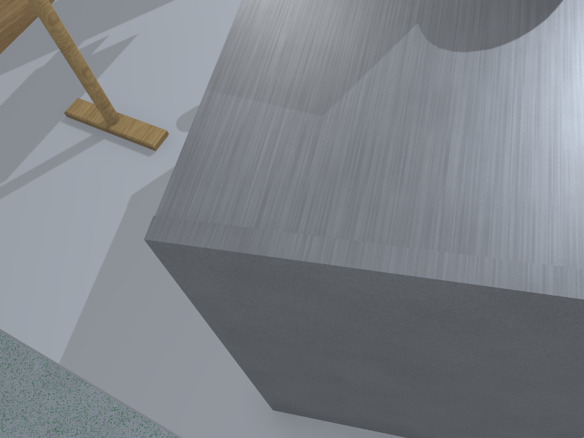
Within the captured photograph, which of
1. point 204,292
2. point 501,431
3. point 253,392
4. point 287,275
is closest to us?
point 287,275

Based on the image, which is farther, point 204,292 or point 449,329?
point 204,292

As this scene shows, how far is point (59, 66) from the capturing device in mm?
859

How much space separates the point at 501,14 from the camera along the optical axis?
307mm

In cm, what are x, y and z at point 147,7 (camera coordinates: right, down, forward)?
(-22.9, -33.4, 90.1)

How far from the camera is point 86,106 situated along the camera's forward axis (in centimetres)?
78.6

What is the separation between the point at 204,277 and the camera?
0.289m

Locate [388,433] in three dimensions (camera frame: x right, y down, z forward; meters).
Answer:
(0.087, 0.194, 0.516)

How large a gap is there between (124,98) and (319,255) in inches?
24.92

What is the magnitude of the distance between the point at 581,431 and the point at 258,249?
26.5cm

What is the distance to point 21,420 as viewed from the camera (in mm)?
1302

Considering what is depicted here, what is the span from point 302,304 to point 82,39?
751mm

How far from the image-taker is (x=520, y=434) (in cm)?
41.3

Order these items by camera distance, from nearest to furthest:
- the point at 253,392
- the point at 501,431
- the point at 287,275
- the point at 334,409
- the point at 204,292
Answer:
1. the point at 287,275
2. the point at 204,292
3. the point at 501,431
4. the point at 334,409
5. the point at 253,392

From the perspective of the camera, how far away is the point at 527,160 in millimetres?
256

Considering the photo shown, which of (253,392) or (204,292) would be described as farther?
(253,392)

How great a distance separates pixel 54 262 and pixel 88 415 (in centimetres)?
74.7

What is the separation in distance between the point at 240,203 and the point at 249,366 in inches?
7.63

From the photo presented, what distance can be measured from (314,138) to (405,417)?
26.7cm

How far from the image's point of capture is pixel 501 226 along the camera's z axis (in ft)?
0.791

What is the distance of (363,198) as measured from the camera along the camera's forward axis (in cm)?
25.9

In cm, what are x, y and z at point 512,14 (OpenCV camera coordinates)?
(11.8, -11.0, 30.6)
